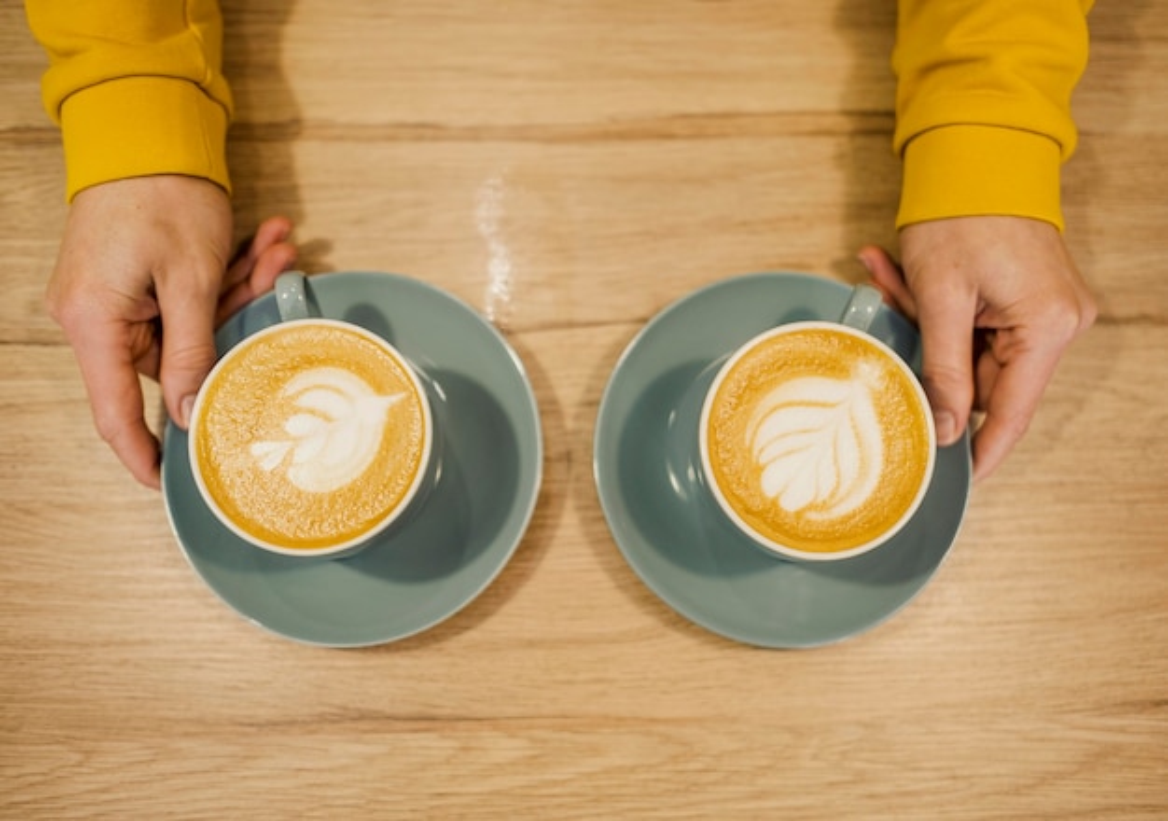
Looking at pixel [417, 208] and the coffee cup near [312, 433], the one further back is pixel [417, 208].
Looking at pixel [1167, 168] and the cup rim near [383, 521], the one further back is pixel [1167, 168].
The Euclidean distance from the coffee cup near [312, 433] to the gray saucer near [446, 515] measures sixty-four millimetres.
The gray saucer near [446, 515] has a depth from the camera of four hundred sixty millimetres.
Pixel [180, 187] has a depth from the camera of four hundred sixty-two millimetres.
The range from the camera to pixel [124, 146] is four hundred fifty-four millimetres.
